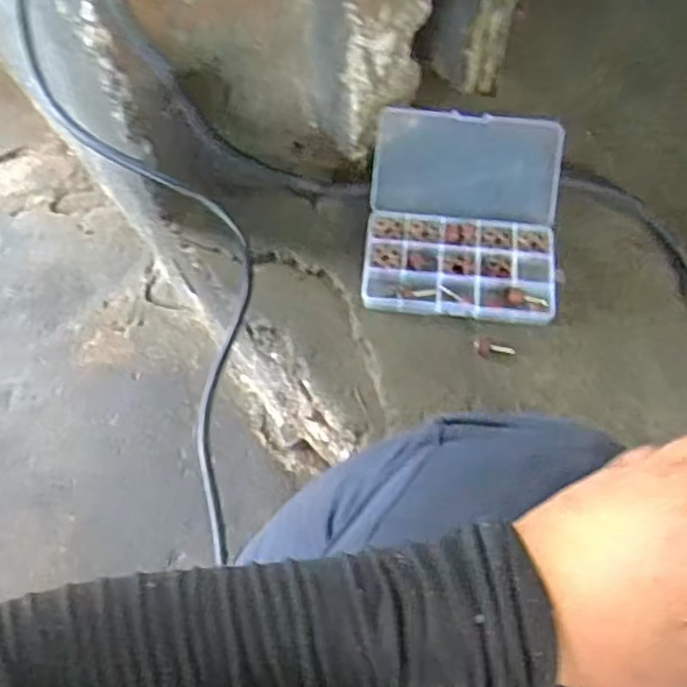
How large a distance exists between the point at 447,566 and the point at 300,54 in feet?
1.707

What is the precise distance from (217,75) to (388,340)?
272 mm

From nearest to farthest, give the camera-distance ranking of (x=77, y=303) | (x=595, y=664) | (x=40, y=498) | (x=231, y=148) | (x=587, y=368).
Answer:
1. (x=595, y=664)
2. (x=587, y=368)
3. (x=231, y=148)
4. (x=40, y=498)
5. (x=77, y=303)

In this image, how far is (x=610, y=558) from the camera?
245mm

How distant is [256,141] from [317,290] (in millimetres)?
159

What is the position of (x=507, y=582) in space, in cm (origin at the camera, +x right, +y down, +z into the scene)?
(5.7, 8.4, 24.8)

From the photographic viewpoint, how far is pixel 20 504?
80.0cm

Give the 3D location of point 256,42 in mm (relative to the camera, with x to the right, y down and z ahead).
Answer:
(-74, -257, 607)

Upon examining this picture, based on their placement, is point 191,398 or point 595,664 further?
point 191,398

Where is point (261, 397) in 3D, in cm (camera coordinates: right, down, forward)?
(-9.9, 6.5, 85.3)

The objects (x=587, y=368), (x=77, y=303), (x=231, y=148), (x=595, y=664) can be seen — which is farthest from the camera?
(x=77, y=303)

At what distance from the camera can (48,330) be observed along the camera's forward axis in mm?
882

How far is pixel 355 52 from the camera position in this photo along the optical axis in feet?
2.000

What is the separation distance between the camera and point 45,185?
0.981 metres

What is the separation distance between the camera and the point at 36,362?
86.5cm

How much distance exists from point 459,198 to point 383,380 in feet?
0.632

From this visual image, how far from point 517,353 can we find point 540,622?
16.26 inches

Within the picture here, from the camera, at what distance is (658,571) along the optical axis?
23.7cm

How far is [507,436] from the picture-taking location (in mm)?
378

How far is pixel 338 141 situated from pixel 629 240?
11.78 inches

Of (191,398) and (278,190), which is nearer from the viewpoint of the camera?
(278,190)

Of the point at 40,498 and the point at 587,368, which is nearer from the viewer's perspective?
the point at 587,368

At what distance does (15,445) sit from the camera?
32.52 inches
